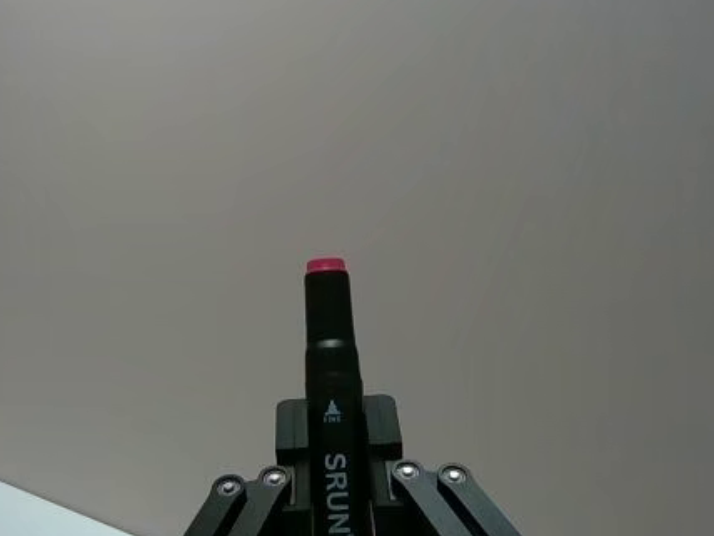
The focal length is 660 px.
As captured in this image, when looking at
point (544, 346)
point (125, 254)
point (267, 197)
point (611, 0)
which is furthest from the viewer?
point (125, 254)

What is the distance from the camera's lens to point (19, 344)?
0.65 metres

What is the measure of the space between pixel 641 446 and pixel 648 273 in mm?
106

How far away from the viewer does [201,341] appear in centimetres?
55.0

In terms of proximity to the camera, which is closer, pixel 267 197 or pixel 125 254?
pixel 267 197

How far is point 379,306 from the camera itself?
18.69 inches

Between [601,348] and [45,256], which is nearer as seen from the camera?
[601,348]

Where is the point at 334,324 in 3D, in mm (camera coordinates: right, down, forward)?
(-6, 14, 164)

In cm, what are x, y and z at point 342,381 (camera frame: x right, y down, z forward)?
(-0.3, 2.6, 15.6)

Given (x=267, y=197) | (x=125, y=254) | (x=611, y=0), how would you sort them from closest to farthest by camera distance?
1. (x=611, y=0)
2. (x=267, y=197)
3. (x=125, y=254)

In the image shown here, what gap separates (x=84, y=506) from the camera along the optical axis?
0.64 meters

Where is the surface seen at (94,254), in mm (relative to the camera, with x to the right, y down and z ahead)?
(-238, -12, 584)

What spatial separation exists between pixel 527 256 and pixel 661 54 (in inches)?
5.52

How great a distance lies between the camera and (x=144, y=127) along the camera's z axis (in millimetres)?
538

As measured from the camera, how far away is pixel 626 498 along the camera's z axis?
1.384 ft

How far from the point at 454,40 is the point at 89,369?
1.444 feet

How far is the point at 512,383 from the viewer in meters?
0.44

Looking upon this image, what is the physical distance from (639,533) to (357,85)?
0.34 m

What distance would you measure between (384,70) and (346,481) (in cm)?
35.1

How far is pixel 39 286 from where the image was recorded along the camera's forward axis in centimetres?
62.0

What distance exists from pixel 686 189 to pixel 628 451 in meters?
0.16

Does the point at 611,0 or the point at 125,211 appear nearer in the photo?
the point at 611,0

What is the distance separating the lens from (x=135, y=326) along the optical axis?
1.896 feet
